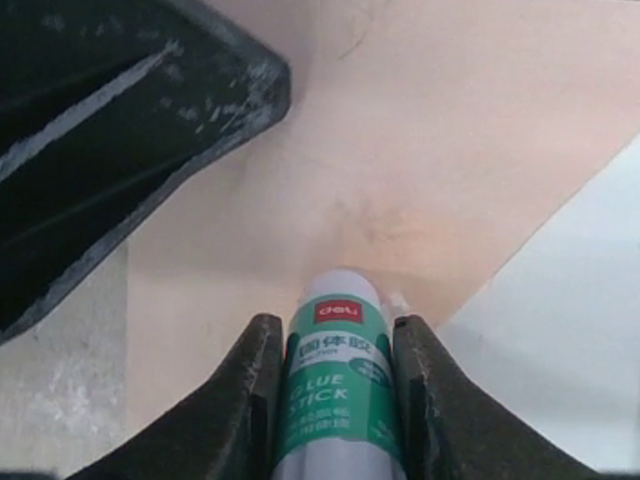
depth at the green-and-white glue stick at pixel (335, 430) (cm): 10
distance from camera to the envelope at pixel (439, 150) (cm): 16
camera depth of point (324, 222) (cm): 17
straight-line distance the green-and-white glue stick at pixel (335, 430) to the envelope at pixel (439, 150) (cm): 8
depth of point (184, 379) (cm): 18
